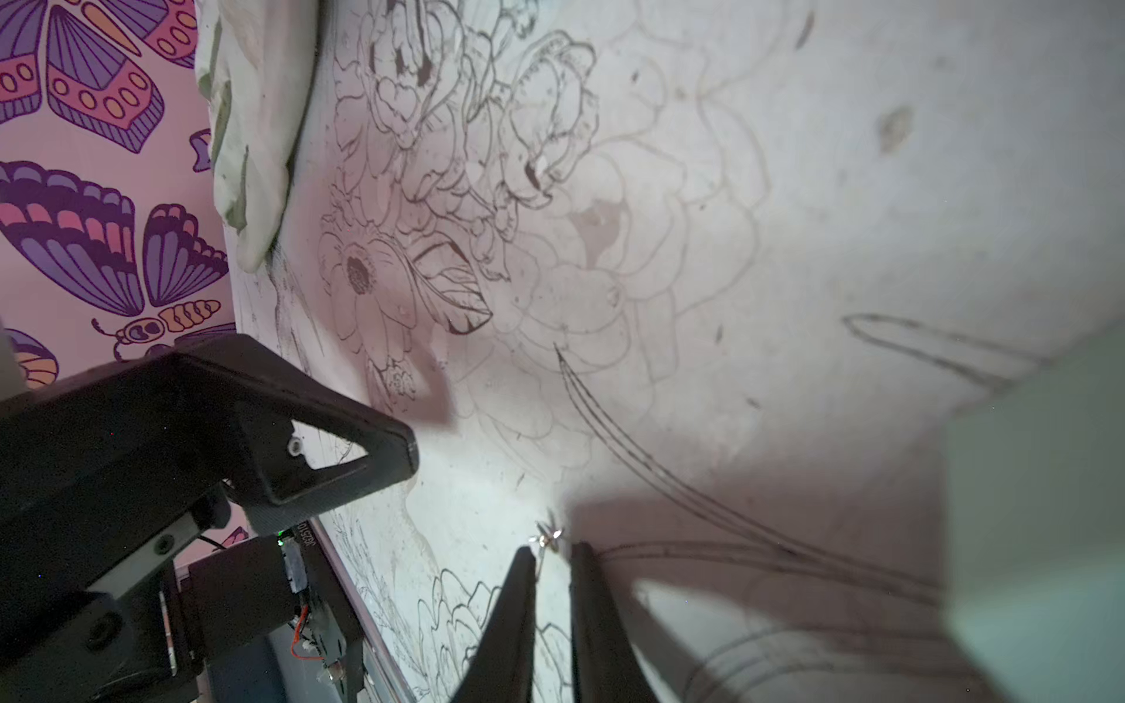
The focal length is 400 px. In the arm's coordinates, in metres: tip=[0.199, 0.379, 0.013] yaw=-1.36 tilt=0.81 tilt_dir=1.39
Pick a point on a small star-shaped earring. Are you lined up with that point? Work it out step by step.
Small star-shaped earring: at (551, 535)
Where the gripper would land if it went straight down: (573, 555)
Offset right in the image ≈ -0.008 m
Offset up in the image ≈ 0.002 m
Image right, in the arm's axes = (cos(yaw), sin(yaw)) = (cos(-1.36), sin(-1.36)) = (0.209, -0.978)
Image up, in the arm's axes = (-sin(yaw), cos(yaw)) = (0.978, 0.209)
Move = offset right × image right + offset up × image up = -0.008 × (0.209, -0.978) + 0.002 × (0.978, 0.209) = (0.000, 0.008) m
Target = tip + move = (0.199, 0.379) + (0.000, 0.008) = (0.199, 0.387) m
Distance to move = √(0.000² + 0.008²) = 0.008 m
Lined up (within 0.02 m)? 0.008 < 0.02, so yes
